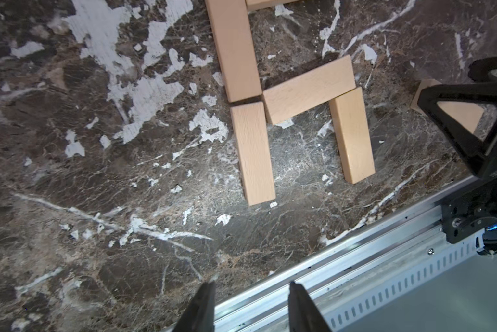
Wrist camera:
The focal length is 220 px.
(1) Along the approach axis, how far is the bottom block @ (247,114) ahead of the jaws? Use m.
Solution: 0.129 m
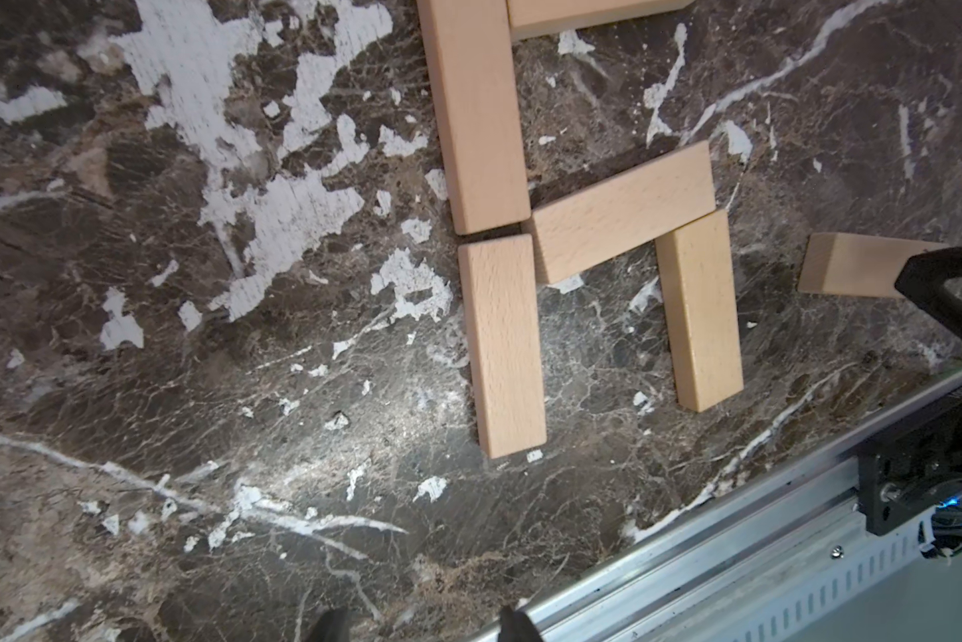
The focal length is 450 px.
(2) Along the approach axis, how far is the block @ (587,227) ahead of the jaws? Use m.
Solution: 0.134 m
